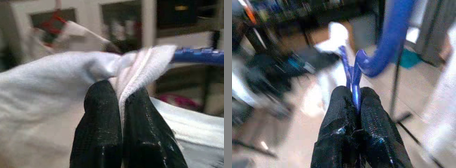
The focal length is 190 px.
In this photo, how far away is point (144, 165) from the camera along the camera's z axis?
0.062m

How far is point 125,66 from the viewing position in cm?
9.2

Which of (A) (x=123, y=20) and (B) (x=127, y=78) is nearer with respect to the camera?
(B) (x=127, y=78)

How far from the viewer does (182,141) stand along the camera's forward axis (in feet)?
0.413

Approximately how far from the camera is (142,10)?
3.278 ft

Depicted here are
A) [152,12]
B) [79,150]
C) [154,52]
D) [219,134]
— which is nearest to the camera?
[79,150]

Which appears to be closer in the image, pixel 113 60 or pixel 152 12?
pixel 113 60

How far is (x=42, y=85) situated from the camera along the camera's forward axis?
105 millimetres

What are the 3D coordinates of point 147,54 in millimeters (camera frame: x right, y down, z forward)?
(17, -14, 93)

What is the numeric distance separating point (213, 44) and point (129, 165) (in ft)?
2.264

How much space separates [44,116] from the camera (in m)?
0.117

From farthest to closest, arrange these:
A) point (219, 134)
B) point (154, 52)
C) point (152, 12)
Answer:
1. point (152, 12)
2. point (219, 134)
3. point (154, 52)

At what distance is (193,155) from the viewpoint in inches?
5.03

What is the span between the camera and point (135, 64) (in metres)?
0.090

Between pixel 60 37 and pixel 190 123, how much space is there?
385 millimetres

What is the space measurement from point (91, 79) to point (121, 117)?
0.032 m

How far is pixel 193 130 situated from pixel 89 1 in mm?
907

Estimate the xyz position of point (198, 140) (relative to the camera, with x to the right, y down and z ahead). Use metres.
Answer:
(0.055, 0.036, 0.127)

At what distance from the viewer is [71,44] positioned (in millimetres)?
443

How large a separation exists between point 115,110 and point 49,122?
0.214 ft

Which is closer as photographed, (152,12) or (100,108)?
(100,108)

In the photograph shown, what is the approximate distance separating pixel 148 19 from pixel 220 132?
3.185 feet

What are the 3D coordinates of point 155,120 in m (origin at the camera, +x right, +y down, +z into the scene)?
(0.015, 0.013, 0.069)
